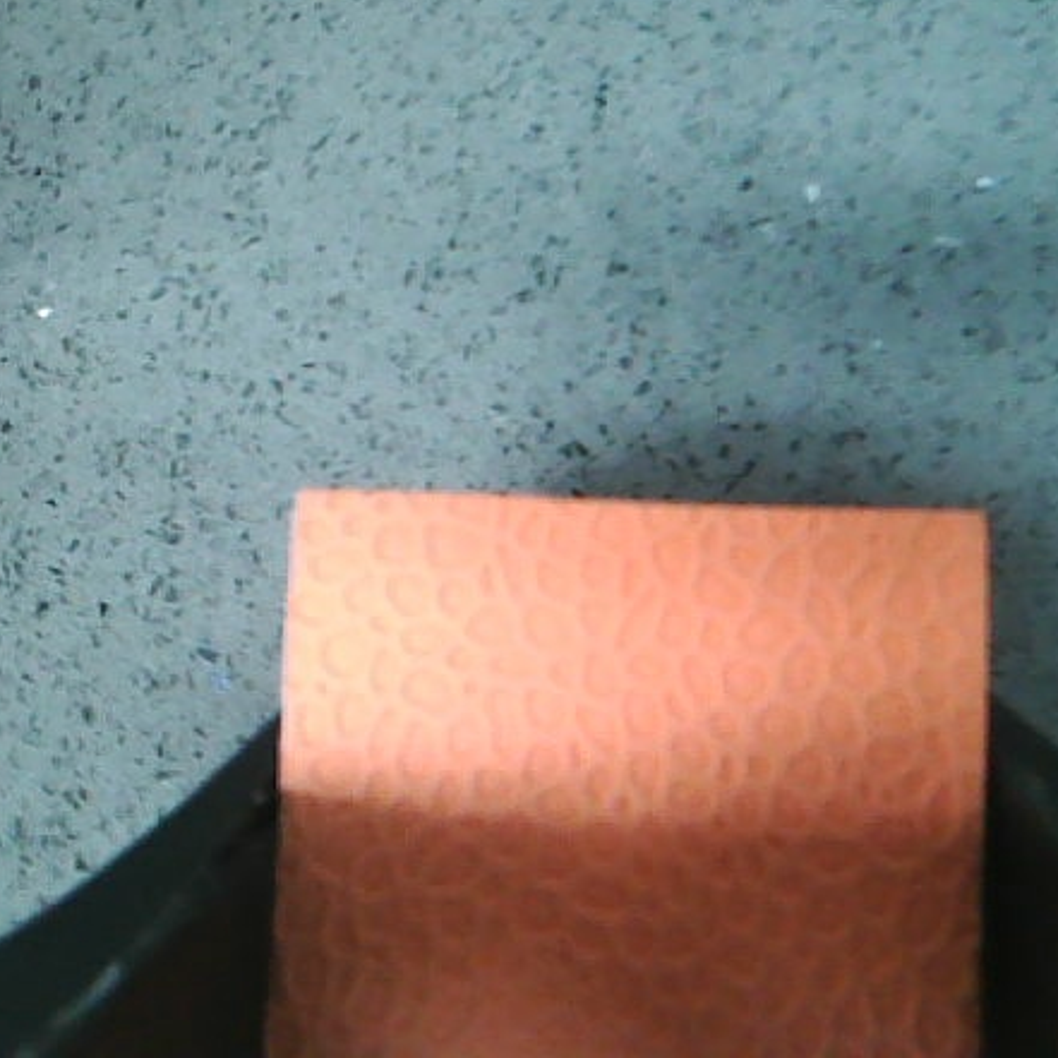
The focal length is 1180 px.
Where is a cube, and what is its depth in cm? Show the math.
Position in the image: (627, 747)
Edges: (279, 772), (984, 791)
Size in the image = √((984 - 279)² + (791 - 772)²) = 705 px
Real size ≈ 5.4 cm
Distance from the camera = focal length × real size / size in the image = 1180 × 5.4 / 705 = 9.0 cm
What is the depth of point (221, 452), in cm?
19.7
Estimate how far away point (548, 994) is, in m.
0.09
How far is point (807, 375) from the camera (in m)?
0.19
